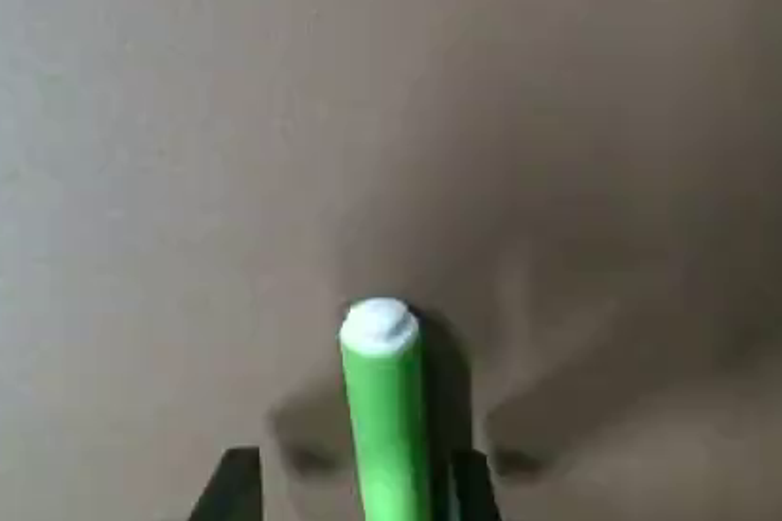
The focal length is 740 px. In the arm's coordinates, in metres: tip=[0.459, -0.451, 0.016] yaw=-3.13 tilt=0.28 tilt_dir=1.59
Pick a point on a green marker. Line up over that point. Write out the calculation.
Green marker: at (396, 470)
Spot straight below the gripper: (358, 481)
Offset right in the picture ≈ 0.008 m
Offset up in the picture ≈ 0.005 m
Picture right, in the arm's axes = (cos(yaw), sin(yaw)) = (cos(-3.13), sin(-3.13)) = (-1.000, -0.012)
Picture up, in the arm's axes = (-sin(yaw), cos(yaw)) = (0.012, -1.000)
Move = offset right × picture right + offset up × picture up = 0.008 × (-1.000, -0.012) + 0.005 × (0.012, -1.000) = (-0.008, -0.005) m
Target = tip + move = (0.459, -0.451) + (-0.008, -0.005) = (0.451, -0.456) m
Distance to move = √((-0.008)² + (-0.005)²) = 0.009 m
Lined up before moving (within 0.02 m)? 0.009 < 0.02, so yes
